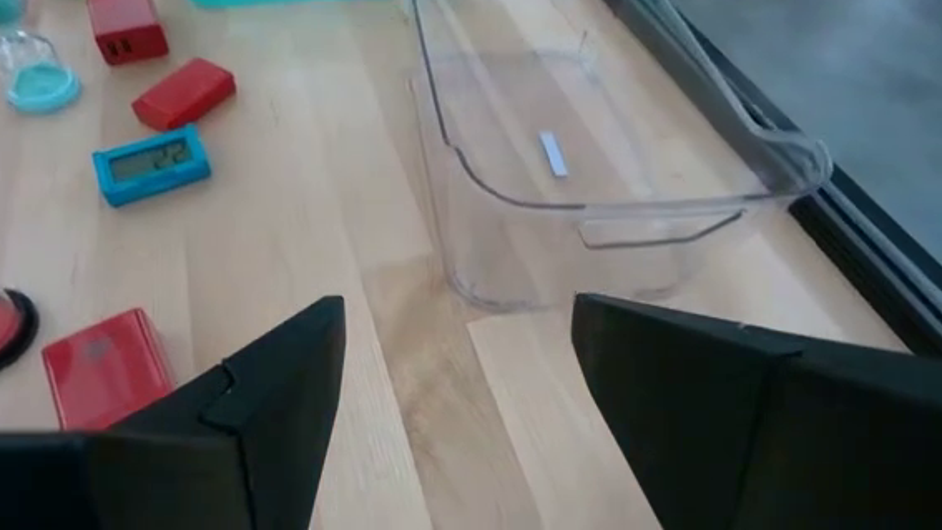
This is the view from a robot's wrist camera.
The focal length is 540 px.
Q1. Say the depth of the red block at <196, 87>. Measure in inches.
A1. Maybe 14.4 inches.

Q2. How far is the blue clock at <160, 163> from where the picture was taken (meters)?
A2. It's about 0.331 meters away.

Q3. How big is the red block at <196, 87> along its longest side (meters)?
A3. 0.065 meters or so.

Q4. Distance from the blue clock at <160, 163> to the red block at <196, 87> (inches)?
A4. Somewhere around 2.6 inches.

